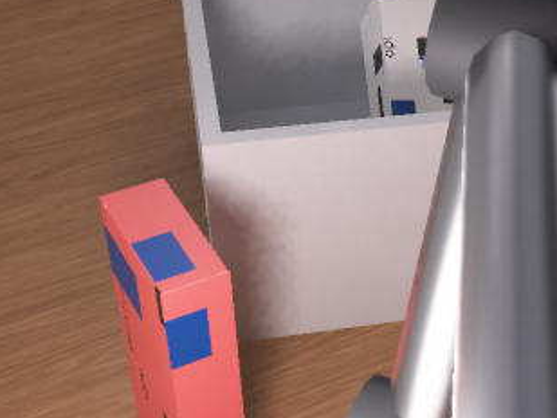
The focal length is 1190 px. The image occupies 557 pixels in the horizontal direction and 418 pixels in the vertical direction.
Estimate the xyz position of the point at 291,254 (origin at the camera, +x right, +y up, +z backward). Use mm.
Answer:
(9, -31, -808)

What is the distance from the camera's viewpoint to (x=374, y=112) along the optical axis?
95.5cm

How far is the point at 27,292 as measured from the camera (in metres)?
0.905

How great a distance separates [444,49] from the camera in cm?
46.0

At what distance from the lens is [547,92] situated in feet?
1.392

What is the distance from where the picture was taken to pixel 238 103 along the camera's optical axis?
1.072 metres

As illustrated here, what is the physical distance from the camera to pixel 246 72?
1.053m

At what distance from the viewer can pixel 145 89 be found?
1.118 metres

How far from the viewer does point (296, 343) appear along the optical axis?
2.781ft

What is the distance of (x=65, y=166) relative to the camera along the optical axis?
1.028 meters
